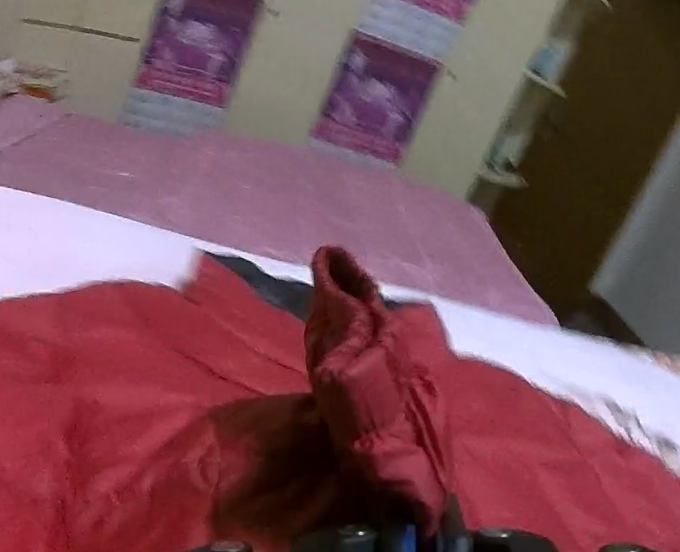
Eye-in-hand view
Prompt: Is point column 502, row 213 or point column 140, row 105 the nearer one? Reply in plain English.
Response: Point column 140, row 105 sits closer.

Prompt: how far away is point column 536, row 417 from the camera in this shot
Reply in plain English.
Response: Roughly 1.2 feet from the viewpoint.

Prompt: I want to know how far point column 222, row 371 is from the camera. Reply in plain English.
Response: 1.0 feet or so.

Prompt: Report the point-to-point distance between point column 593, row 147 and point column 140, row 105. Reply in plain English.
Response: Estimated: 7.1 feet.

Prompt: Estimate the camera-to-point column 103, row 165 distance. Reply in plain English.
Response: 4.5 feet, roughly.

